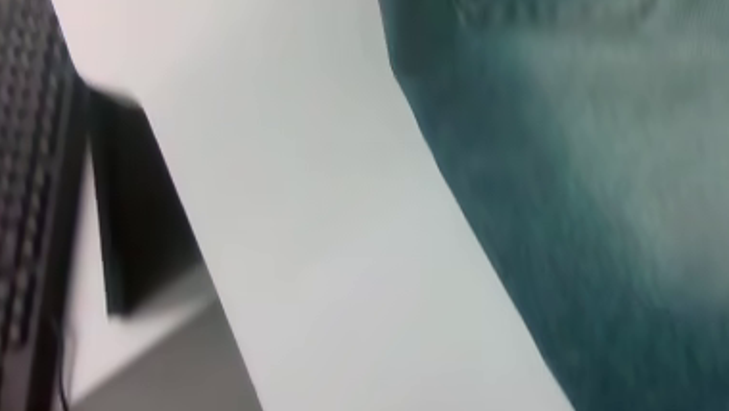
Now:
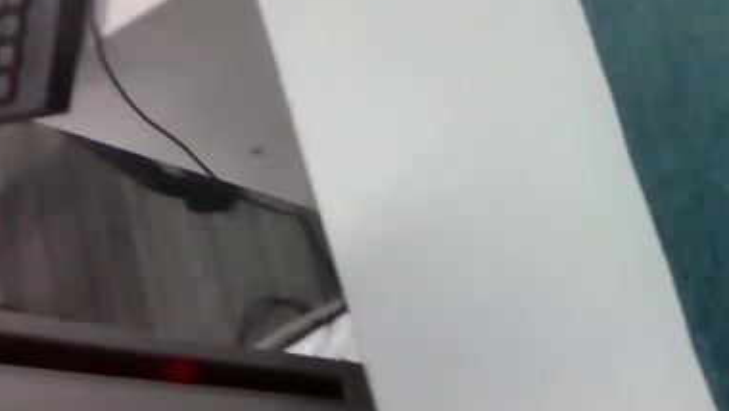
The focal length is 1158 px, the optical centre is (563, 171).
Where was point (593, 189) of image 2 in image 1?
[518, 403]
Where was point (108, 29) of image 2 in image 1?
[75, 394]
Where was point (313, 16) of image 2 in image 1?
[284, 314]
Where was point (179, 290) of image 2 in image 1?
out of view
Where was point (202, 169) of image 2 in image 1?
out of view
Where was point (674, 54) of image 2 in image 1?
[564, 290]
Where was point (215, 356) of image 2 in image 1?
out of view
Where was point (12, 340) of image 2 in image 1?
out of view
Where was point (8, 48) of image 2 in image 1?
out of view
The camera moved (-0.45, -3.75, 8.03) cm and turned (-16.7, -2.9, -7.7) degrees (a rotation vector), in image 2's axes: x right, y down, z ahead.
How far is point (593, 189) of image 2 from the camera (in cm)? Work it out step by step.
Same point in image 1: (518, 403)
Lens distortion: small
Corrected for the turn = (518, 403) rotated by (16.7, 2.9, 7.7) degrees = (569, 59)
Disparity in y = 59 - 189 = -130 px
Pixels from centre = 59 - 171 = -112 px
Depth = (focal length * move down - pixels from centre * move ahead) / disparity = (1158 * (-3.75) - (-112) * 8.03) / (-130) = (-4342.5 - (-899.36)) / (-130) = -3443.14 / (-130) = 26.5 cm
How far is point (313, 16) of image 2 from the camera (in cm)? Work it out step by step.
Same point in image 1: (284, 314)
Lens distortion: small
Corrected for the turn = (284, 314) rotated by (16.7, 2.9, 7.7) degrees = (349, -60)
Disparity in y = -60 - 16 = -76 px
Pixels from centre = -60 - 171 = -231 px
Depth = (focal length * move down - pixels from centre * move ahead) / disparity = (1158 * (-3.75) - (-231) * 8.03) / (-76) = (-4342.5 - (-1854.93)) / (-76) = -2487.57 / (-76) = 32.7 cm
